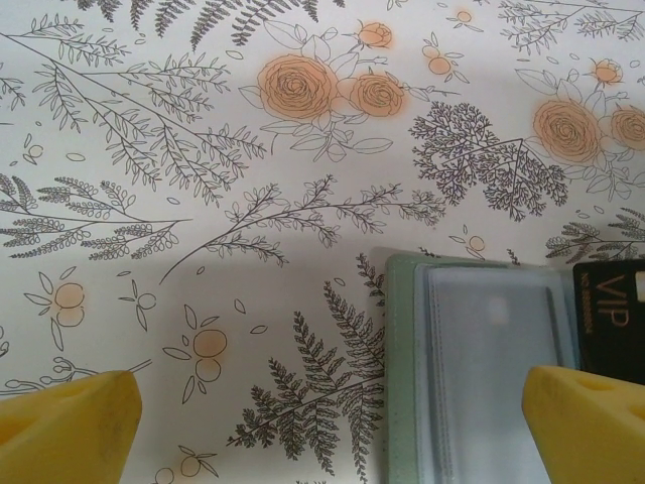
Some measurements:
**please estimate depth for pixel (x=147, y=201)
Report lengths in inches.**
6.6

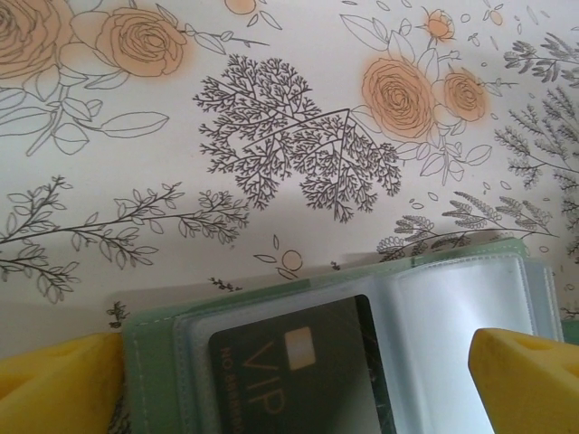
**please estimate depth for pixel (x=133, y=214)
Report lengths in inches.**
4.2

